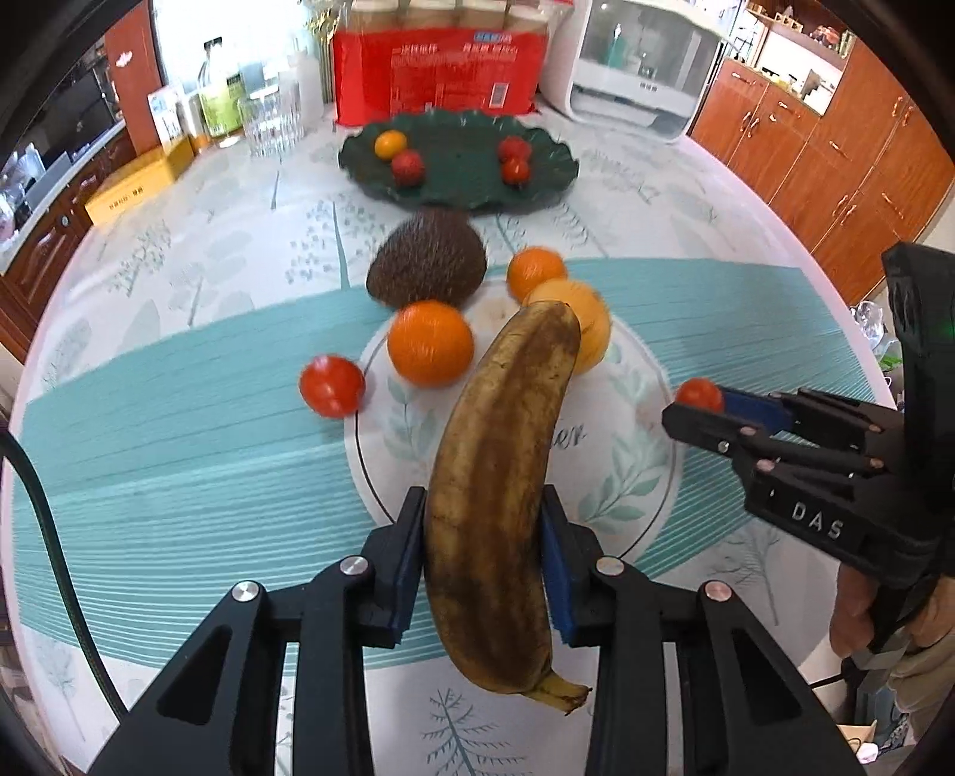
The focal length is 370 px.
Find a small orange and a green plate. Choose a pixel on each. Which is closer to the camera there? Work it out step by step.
Small orange: pixel (429, 338), depth ≈ 17.8 cm
Green plate: pixel (455, 147), depth ≈ 33.0 cm
Compare the depths: 17.8 < 33.0
Closer: small orange
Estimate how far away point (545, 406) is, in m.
0.114
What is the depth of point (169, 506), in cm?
15.4
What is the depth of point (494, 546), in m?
0.095
